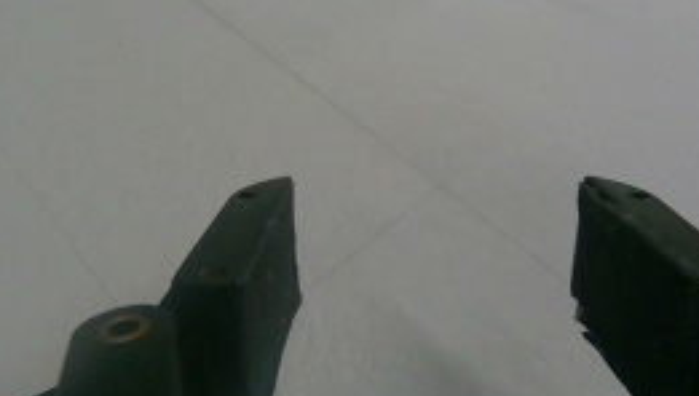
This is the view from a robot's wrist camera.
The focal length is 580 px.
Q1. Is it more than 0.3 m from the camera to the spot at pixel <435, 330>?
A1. no

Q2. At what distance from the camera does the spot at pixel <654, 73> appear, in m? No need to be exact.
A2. 0.21 m

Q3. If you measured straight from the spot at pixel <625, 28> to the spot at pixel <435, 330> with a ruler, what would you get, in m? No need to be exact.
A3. 0.15 m

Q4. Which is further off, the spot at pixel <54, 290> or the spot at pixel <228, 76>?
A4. the spot at pixel <228, 76>

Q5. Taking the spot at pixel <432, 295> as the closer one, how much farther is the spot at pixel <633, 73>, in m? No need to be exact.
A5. 0.05 m

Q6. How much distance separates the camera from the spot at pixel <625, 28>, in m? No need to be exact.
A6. 0.23 m

